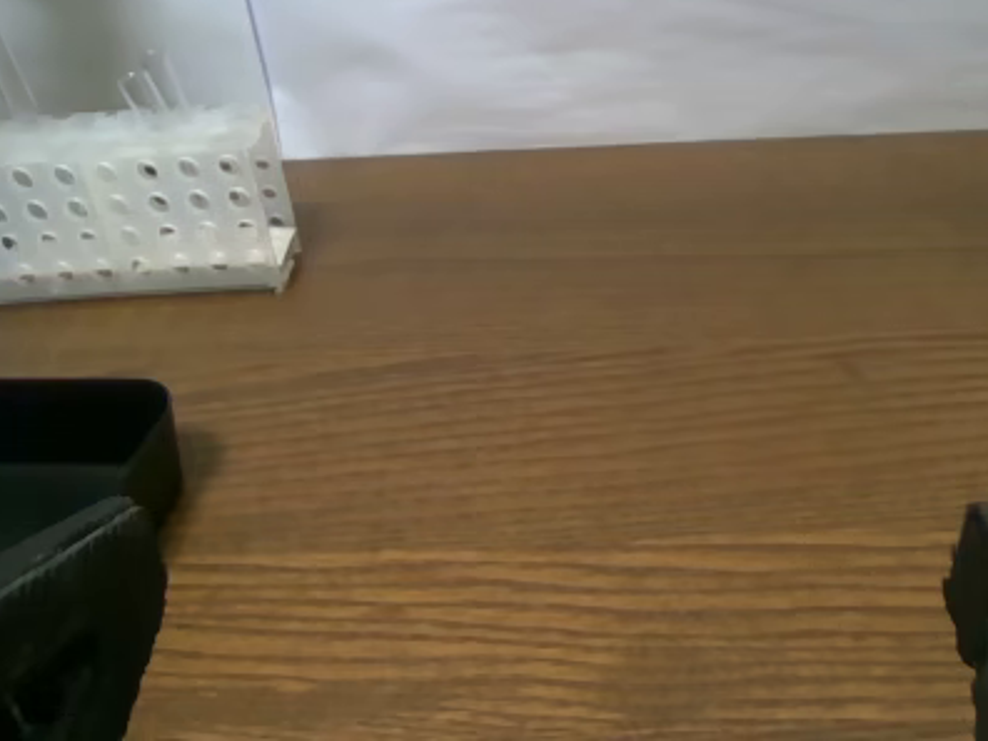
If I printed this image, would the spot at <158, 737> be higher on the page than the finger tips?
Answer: no
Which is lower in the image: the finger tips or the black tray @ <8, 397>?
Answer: the finger tips
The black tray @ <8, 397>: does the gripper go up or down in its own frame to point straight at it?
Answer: down
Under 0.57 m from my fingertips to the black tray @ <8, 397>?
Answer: yes
